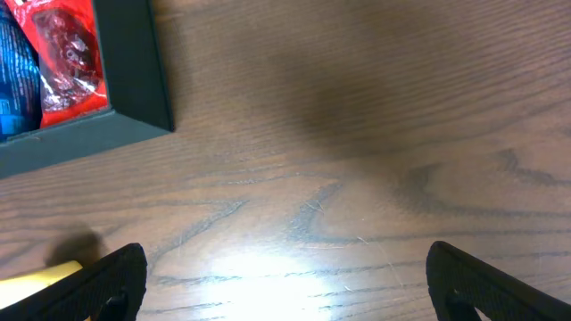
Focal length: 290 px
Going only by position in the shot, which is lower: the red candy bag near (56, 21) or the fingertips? the fingertips
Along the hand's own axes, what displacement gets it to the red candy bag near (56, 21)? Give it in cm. left by 18.1 centimetres / up by 7.6 centimetres / forward by 17.9 centimetres
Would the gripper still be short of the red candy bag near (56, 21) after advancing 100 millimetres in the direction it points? yes
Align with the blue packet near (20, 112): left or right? left
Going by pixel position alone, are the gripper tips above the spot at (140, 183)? no
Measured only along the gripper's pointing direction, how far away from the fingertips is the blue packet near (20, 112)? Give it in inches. ~6.5 inches
